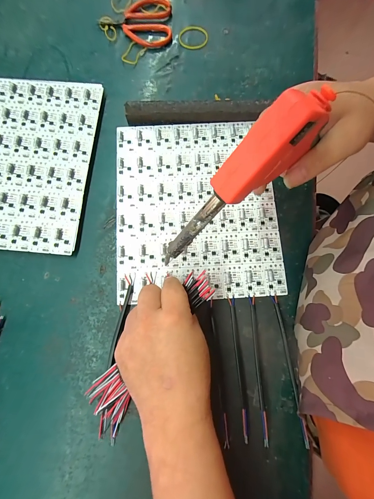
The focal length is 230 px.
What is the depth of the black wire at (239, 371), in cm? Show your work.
Opposite edges: (230, 298), (247, 443)
Physical size: about 16.1 cm
Size in pixels = sqrt((247 - 230)^2 + (443 - 298)^2) = 146 px
Depth = focal length * physical size / size in pixels = 230 * 16.1 / 146 = 25.4 cm
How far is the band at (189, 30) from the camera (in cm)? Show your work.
Opposite edges: (177, 38), (208, 38)
Physical size: about 4.7 cm
Size in pixels = 208 - 177 = 31 px
Depth = focal length * physical size / size in pixels = 230 * 4.7 / 31 = 34.9 cm
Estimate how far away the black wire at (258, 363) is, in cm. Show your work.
Opposite edges: (251, 297), (267, 448)
Physical size: about 16.5 cm
Size in pixels = sqrt((267 - 251)^2 + (448 - 297)^2) = 152 px
Depth = focal length * physical size / size in pixels = 230 * 16.5 / 152 = 25.0 cm
